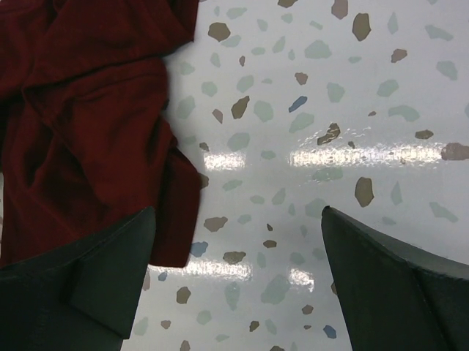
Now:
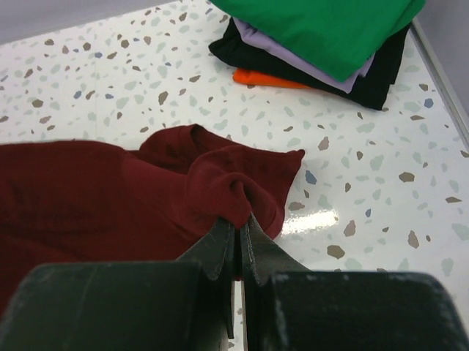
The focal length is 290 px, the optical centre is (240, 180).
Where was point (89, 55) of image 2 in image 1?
out of view
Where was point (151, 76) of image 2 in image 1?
out of view
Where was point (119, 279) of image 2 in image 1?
on the gripper
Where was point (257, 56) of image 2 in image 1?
out of view
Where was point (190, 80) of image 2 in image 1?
out of view
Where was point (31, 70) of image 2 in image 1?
out of view
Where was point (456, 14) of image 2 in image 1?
out of view
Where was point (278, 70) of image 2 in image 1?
out of view
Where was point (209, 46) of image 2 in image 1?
out of view
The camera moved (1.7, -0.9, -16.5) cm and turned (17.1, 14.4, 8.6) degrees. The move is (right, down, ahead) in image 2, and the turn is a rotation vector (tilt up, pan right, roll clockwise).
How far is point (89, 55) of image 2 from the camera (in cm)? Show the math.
In image 1: out of view, so can't triangulate
Depth by eye ~ 49.4 cm
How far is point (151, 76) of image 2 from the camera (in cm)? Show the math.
In image 1: out of view, so can't triangulate
Depth by eye ~ 46.6 cm
